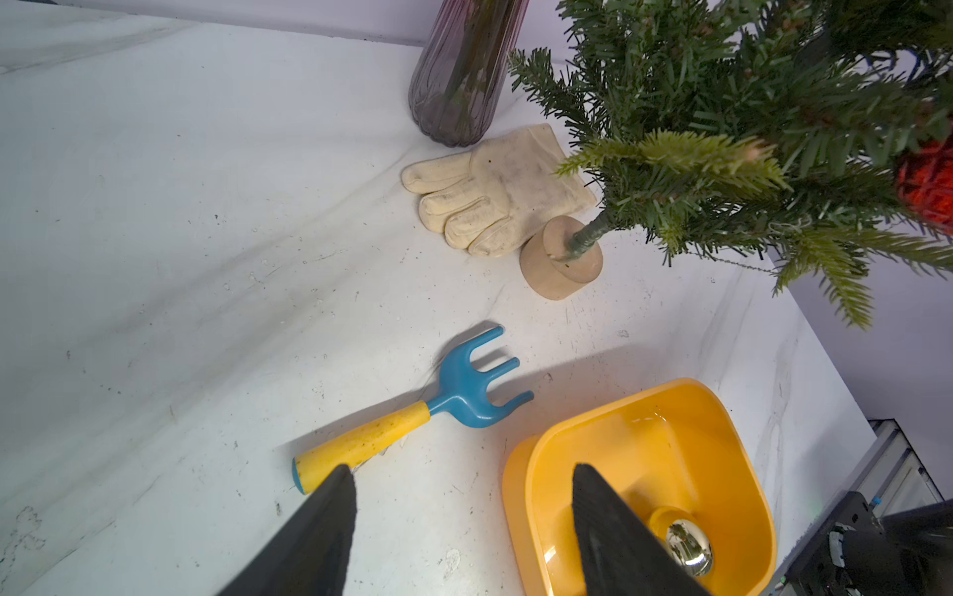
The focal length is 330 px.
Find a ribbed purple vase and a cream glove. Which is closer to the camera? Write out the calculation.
Ribbed purple vase: at (463, 78), depth ≈ 34.4 cm
Cream glove: at (496, 190), depth ≈ 39.6 cm
Compare the depths: 34.4 < 39.6
Closer: ribbed purple vase
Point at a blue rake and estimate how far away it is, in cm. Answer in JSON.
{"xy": [463, 391], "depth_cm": 28.9}
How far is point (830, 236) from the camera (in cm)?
18.9
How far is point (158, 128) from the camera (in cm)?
29.2
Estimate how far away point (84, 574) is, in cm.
19.3
